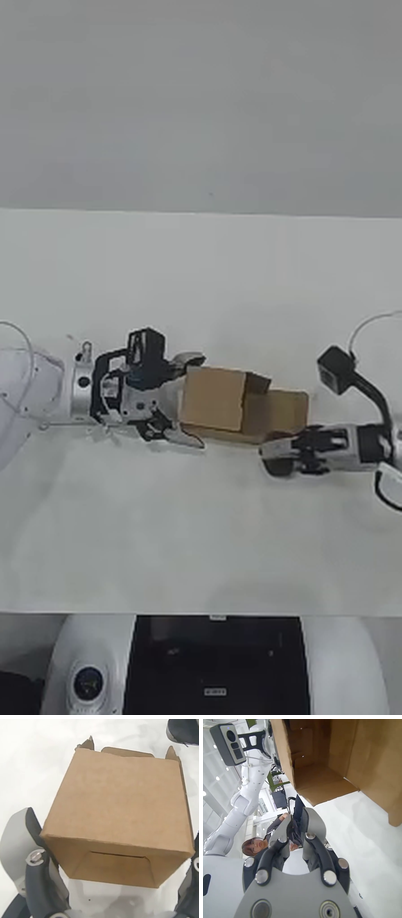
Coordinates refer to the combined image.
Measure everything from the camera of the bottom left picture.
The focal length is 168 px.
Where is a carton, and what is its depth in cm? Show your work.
Position in the image: (120, 803)
Edges: (46, 817), (190, 817)
Span in the image = 190 - 46 = 144 px
True span ~ 8.3 cm
Distance from the camera = focal length * true span / span in the image = 168 * 8.3 / 144 = 9.7 cm
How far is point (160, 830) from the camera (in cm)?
9.3
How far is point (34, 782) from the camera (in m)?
0.216
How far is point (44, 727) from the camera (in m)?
0.298
